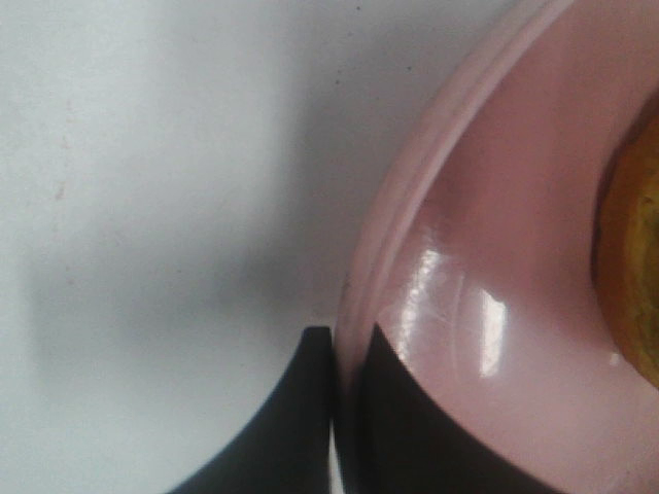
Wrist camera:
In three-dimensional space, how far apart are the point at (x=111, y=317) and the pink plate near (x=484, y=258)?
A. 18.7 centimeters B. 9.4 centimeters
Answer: B. 9.4 centimeters
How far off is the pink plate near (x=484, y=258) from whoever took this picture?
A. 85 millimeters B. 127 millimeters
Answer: B. 127 millimeters
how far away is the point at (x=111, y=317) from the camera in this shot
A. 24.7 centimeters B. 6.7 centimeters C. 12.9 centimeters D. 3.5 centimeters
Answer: C. 12.9 centimeters
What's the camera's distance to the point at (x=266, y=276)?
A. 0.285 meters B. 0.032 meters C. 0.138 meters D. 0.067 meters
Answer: C. 0.138 meters
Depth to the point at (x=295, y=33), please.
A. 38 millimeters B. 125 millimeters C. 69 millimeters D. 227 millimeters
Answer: B. 125 millimeters
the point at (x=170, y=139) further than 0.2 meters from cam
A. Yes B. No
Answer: B. No
